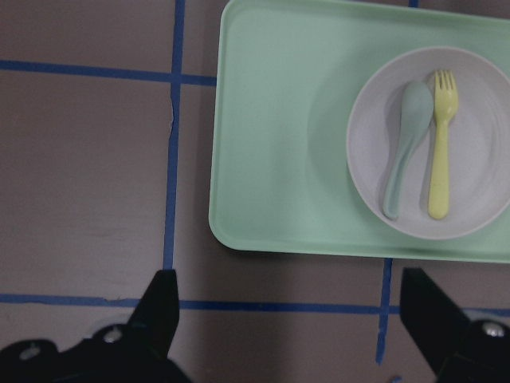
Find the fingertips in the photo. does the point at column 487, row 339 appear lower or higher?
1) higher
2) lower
2
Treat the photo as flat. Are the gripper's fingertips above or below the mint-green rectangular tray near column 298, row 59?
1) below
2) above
1
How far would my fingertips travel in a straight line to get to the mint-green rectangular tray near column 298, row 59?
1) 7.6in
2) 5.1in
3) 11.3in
3
